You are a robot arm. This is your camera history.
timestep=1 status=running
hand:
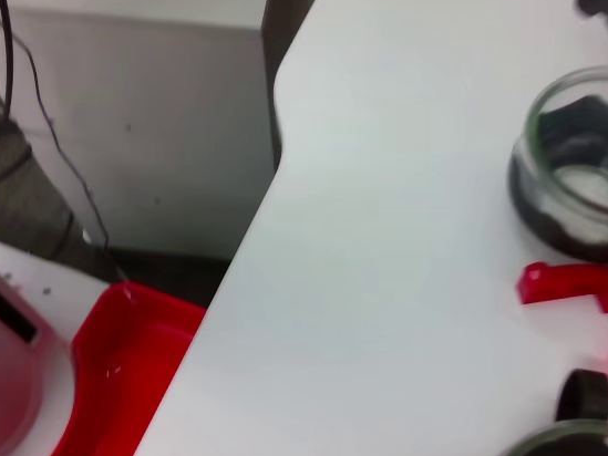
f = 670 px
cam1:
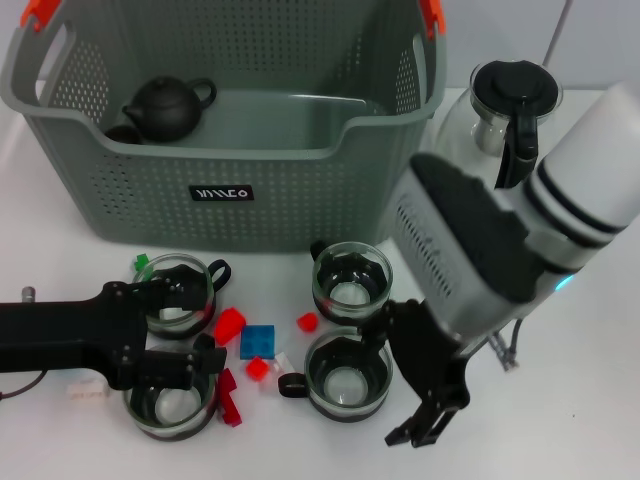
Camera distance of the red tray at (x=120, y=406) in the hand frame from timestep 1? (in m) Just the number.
0.807
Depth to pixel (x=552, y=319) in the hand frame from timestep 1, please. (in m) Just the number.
0.282
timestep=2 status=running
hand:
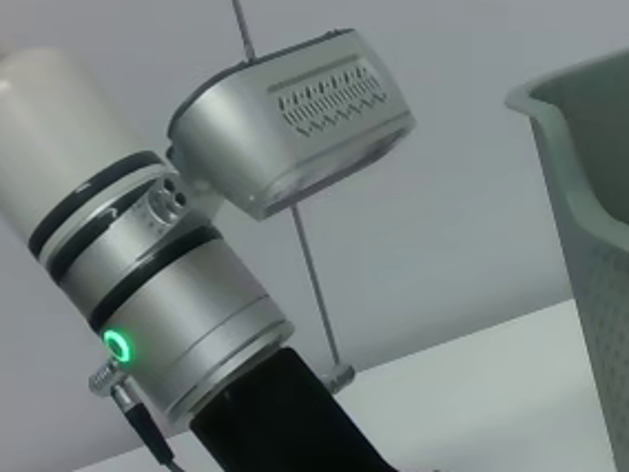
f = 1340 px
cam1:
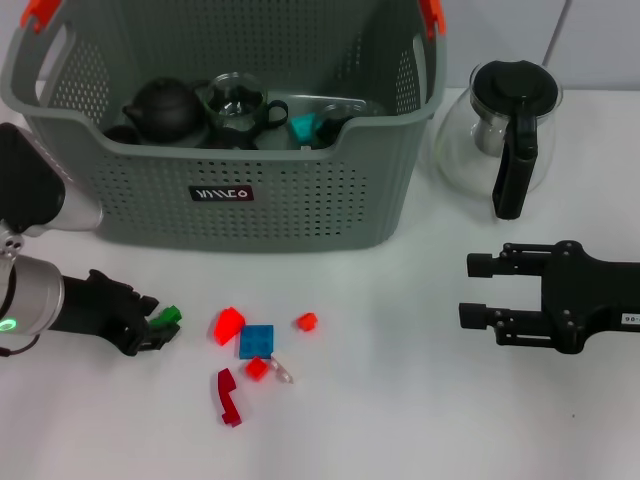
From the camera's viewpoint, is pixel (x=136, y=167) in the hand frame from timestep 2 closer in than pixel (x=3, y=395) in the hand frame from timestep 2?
yep
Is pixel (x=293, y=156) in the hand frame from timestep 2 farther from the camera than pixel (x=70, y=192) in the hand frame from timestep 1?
nope
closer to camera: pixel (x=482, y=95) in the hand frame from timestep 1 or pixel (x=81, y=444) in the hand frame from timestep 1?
pixel (x=482, y=95) in the hand frame from timestep 1
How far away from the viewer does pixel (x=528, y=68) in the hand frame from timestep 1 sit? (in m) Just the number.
0.351
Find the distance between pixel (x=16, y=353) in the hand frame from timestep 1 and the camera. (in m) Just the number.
0.647
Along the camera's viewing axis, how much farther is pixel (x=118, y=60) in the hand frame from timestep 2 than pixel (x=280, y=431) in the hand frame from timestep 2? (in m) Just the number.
0.340
